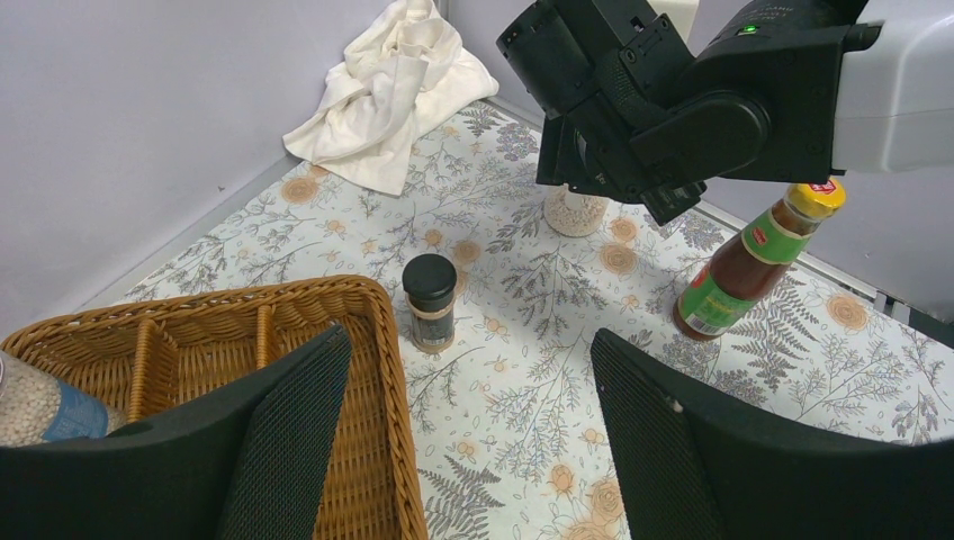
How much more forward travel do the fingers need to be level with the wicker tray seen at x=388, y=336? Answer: 0.125 m more.
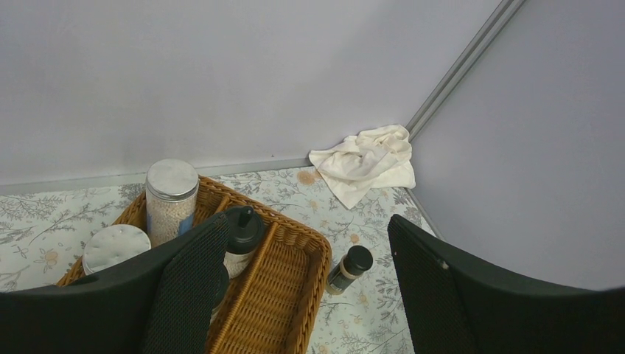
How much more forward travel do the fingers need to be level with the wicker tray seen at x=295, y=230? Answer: 0.189 m more.
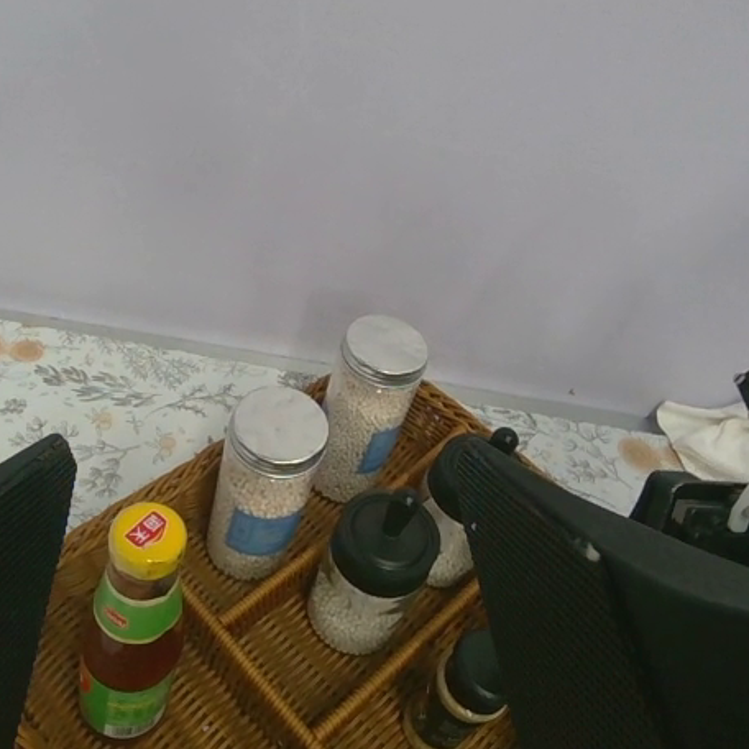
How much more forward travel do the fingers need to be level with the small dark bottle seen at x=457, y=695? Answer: 0.026 m more.
